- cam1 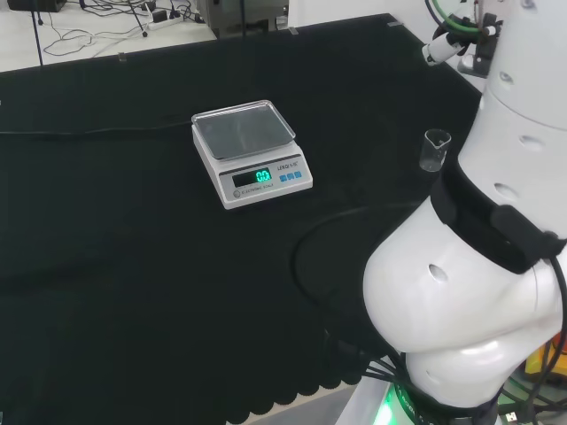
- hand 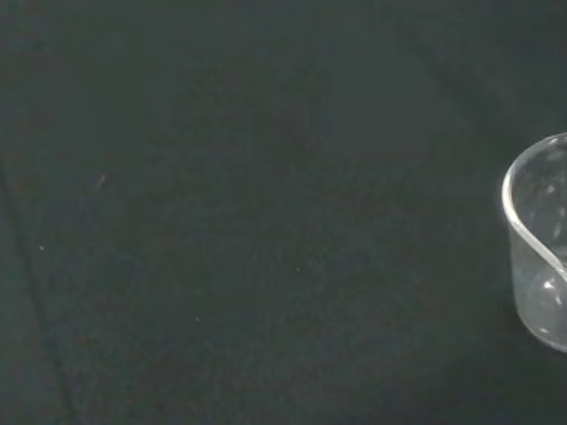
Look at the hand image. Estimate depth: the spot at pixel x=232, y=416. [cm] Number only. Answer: 35.9
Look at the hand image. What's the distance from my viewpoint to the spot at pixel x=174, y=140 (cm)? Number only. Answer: 45.3
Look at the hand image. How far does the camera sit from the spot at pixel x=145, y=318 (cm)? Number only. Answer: 39.6
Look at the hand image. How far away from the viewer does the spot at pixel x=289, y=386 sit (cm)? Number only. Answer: 36.2
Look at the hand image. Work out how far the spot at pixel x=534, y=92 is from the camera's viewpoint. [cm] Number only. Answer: 41.9
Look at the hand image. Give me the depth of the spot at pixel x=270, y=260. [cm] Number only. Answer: 39.9
